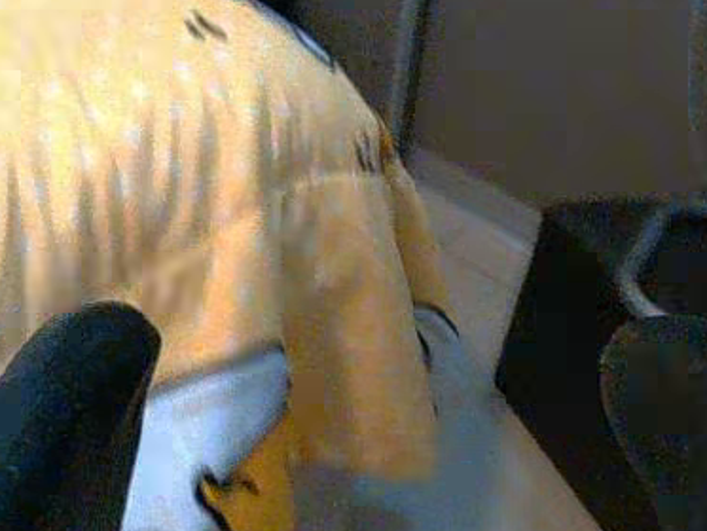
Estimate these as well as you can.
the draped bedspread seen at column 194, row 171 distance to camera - 0.416 meters
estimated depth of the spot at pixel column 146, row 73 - 0.425 meters
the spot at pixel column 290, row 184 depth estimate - 0.465 meters
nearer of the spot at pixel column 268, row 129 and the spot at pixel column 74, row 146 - the spot at pixel column 74, row 146
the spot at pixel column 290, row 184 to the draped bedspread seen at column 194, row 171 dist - 0.070 meters
